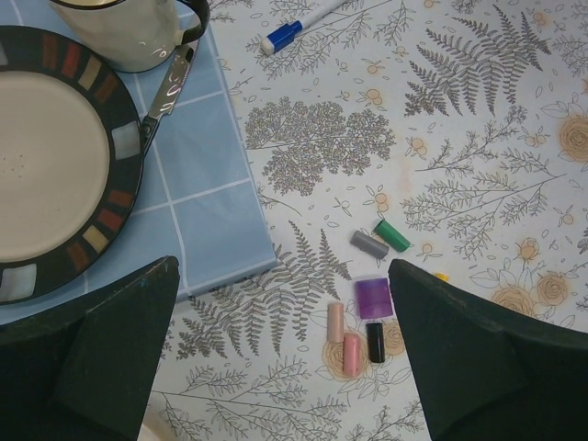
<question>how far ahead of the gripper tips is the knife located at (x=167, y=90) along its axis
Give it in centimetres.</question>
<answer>20.8 cm.</answer>
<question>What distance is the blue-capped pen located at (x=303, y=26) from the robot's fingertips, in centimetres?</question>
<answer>26.4 cm.</answer>
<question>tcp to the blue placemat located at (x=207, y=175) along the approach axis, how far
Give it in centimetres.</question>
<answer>14.6 cm.</answer>
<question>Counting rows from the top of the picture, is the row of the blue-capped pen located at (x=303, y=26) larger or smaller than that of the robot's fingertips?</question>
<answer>Smaller.</answer>
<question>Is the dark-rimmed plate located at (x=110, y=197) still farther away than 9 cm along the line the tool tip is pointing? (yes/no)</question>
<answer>Yes.</answer>
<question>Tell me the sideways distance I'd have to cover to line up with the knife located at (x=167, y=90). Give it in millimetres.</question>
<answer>104 mm to the left.</answer>
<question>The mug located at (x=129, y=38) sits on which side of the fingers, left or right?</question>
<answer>Left.</answer>
